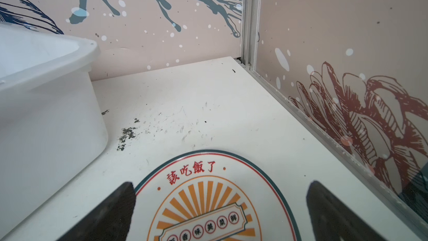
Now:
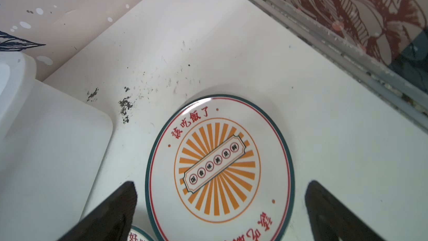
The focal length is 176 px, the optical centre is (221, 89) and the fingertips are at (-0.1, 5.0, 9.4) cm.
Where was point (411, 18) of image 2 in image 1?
[416, 145]
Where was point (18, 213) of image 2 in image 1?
out of view
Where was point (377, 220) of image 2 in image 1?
out of view
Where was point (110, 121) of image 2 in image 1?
[106, 141]
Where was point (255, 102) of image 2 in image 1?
[268, 174]
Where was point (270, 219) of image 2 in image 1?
out of view
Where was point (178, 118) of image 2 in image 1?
[180, 162]
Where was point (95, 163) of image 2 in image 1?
[64, 176]
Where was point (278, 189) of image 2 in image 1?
out of view
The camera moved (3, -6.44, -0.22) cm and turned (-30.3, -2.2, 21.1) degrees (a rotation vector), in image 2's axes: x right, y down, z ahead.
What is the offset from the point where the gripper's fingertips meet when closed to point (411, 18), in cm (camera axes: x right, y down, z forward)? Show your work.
In image 1: (416, 145)
Lens distortion: small, but non-square pixels can throw off triangulation
Depth: about 18.7 cm
Right of the camera: about 20.3 cm
Down from the camera: about -7.1 cm
From the fingertips = (right, down, depth) - fingertips = (20.3, -7.1, 18.7) - (-0.1, 5.0, 9.4) = (20.4, -12.1, 9.3) cm
If I closed now, would that point be between the fingertips? no
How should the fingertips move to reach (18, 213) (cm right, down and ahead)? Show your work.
In image 1: out of view, so can't triangulate
Depth: about 17.4 cm
Right of the camera: about -20.2 cm
Down from the camera: about 11.5 cm
From the fingertips = (right, down, depth) - fingertips = (-20.2, 11.5, 17.4) - (-0.1, 5.0, 9.4) = (-20.1, 6.5, 8.0) cm
If I closed now, would that point be between the fingertips? no
